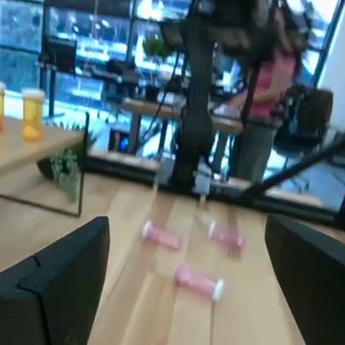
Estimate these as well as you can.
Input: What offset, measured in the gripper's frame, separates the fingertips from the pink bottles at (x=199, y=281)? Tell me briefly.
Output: Move the gripper 4.1 cm to the right, 20.9 cm down and 23.3 cm forward.
